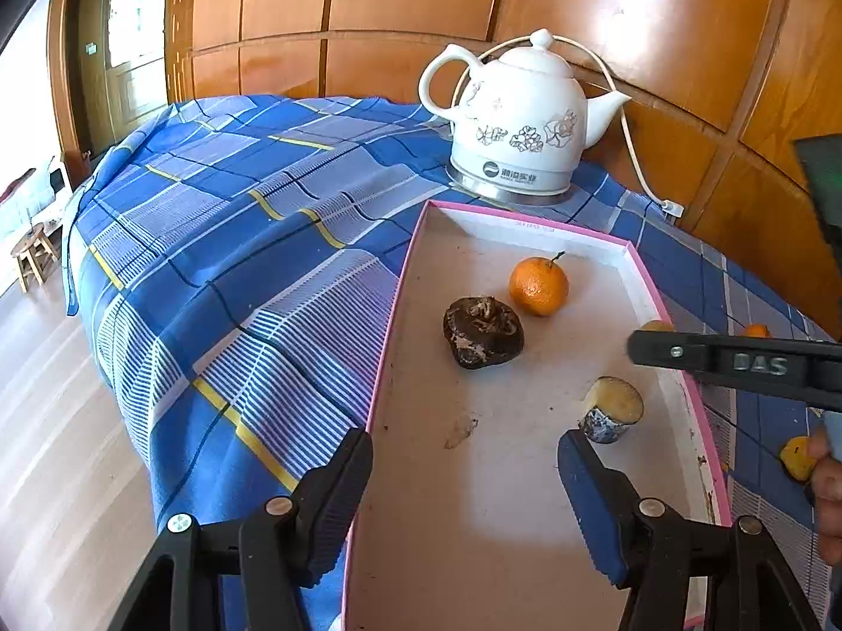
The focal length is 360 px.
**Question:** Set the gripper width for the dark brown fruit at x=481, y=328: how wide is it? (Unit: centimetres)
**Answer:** Something like 4.5 cm.

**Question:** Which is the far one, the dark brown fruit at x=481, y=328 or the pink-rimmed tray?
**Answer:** The dark brown fruit is the farther one.

